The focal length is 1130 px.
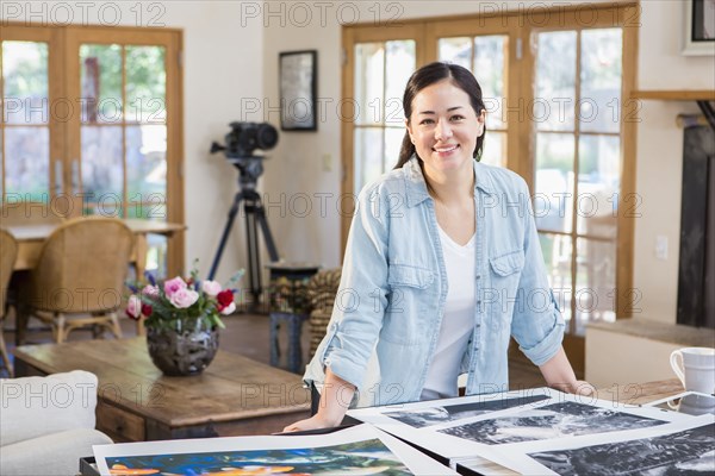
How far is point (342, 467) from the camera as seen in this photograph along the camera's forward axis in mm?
1586

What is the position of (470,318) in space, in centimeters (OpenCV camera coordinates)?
(23, 16, 229)

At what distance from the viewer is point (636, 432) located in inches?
69.9

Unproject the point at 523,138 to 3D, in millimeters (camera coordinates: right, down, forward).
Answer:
(979, -586, 6625)

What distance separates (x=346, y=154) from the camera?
315 inches

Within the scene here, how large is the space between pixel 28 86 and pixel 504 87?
3326 millimetres

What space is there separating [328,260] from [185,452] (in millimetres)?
6553

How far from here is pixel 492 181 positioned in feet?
7.70

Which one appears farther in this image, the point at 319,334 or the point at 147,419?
the point at 319,334

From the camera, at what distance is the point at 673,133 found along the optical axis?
5684 mm

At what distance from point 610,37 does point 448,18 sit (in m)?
1.30

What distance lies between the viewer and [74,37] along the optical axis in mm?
7910

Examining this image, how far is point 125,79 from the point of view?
8156 mm

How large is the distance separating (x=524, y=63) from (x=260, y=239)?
305 cm

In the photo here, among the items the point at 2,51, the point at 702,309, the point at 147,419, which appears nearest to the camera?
the point at 147,419

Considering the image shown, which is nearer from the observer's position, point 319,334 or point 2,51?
point 319,334

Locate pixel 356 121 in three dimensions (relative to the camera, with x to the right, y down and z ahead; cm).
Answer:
(0, -82, 793)

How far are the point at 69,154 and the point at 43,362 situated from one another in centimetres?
373

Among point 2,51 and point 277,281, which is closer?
point 277,281

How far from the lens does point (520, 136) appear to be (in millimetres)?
6641

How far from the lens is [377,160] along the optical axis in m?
7.76

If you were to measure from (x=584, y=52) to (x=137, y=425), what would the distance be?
356 cm

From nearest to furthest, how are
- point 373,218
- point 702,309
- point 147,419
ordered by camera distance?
point 373,218 → point 147,419 → point 702,309
